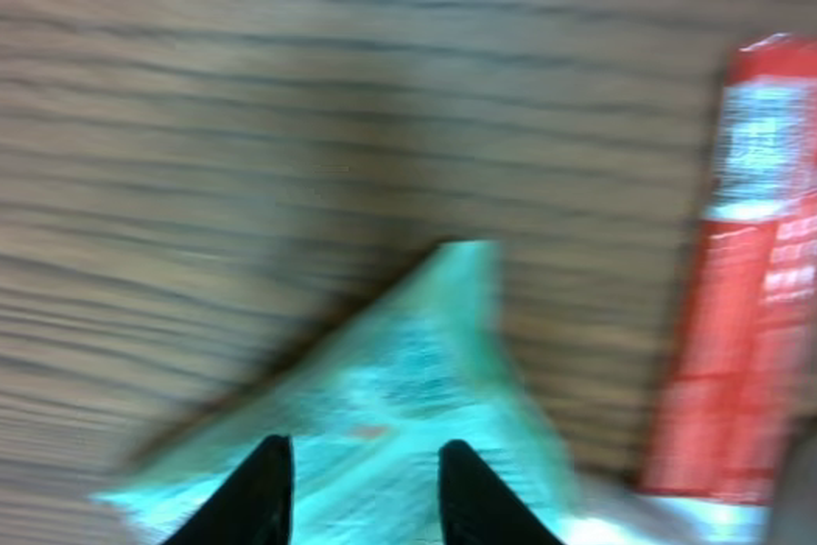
Prompt: Sideways distance, fingertips to the red stick packet located at <799, 80>? Answer in a sentence.
Response: I'd say 4.1 in to the right.

Prompt: How far should the end effector advance along its axis to be level with the pale teal printed plastic packet located at <403, 386>? Tell me briefly.
Response: Approximately 1.5 in.

Prompt: Would the hand remain short of the red stick packet located at <799, 80> following a 3.3 in forward move along its axis? Yes or no?
Response: no

Prompt: In the wrist-mounted camera's picture, how far above or below the tool's aim does the red stick packet located at <799, 80> appear? Answer in a sentence.
Response: Nudge it 2.5 in up.

